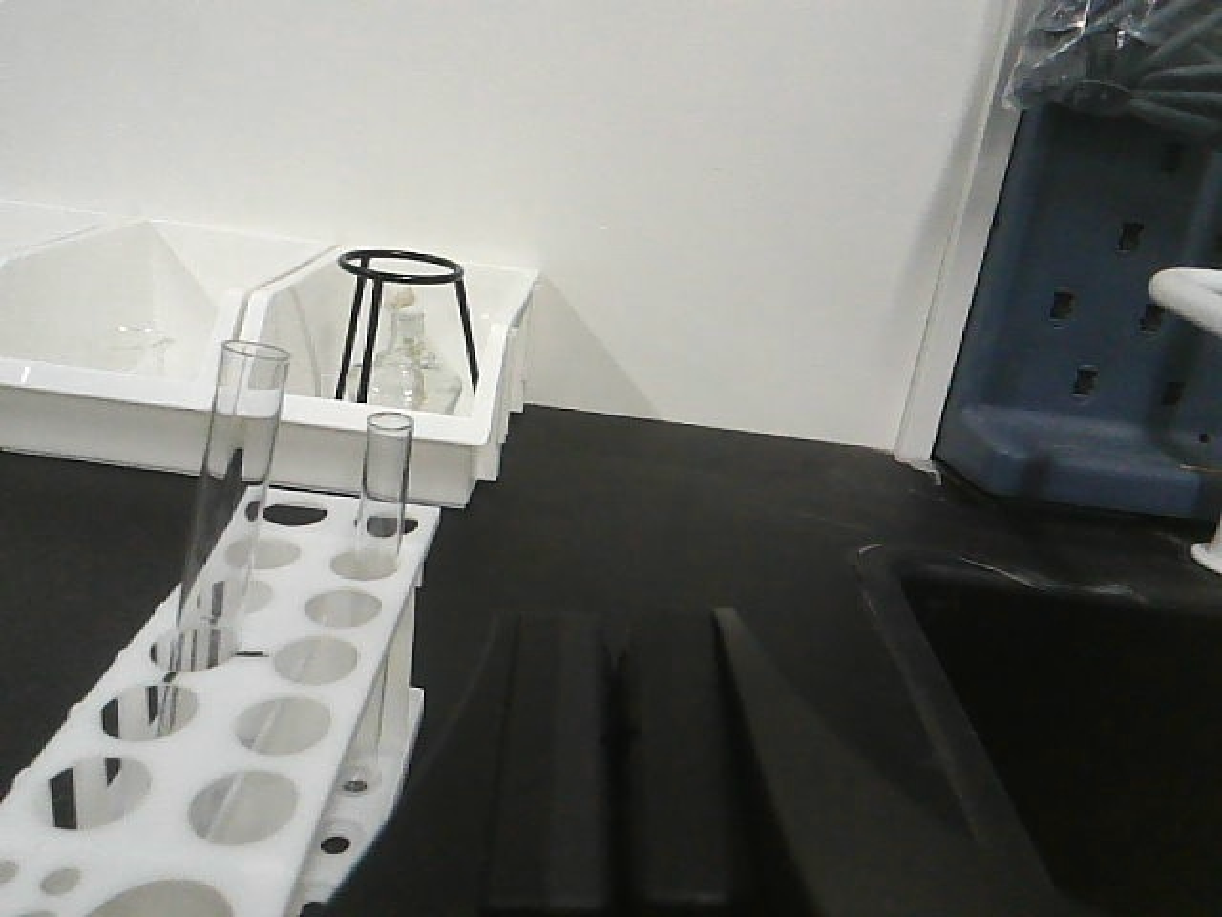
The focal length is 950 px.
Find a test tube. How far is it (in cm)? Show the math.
Location: (231, 491)
Opposite edges: (191, 669), (264, 345)
Span in pixels = sqrt((264 - 191)**2 + (669 - 345)**2) = 332 px
Physical span ~ 9.3 cm
Depth = focal length * physical span / span in pixels = 950 * 9.3 / 332 = 26.6 cm
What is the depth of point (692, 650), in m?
0.10
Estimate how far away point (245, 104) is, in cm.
71.5
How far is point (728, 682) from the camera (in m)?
0.10
